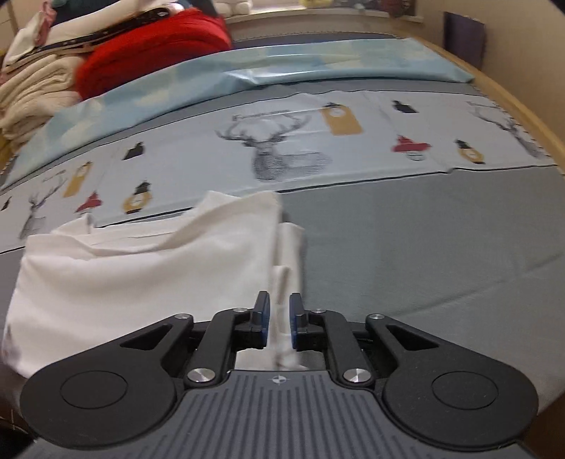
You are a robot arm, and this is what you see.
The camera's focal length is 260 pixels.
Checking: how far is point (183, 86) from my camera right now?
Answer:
65.3 cm or so.
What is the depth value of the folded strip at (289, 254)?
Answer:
27.2 cm.
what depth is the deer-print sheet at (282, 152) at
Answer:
Depth: 43.2 cm.
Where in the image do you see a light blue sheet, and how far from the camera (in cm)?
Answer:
(317, 67), 64.7 cm
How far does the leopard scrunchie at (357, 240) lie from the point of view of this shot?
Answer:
I can't see the leopard scrunchie here.
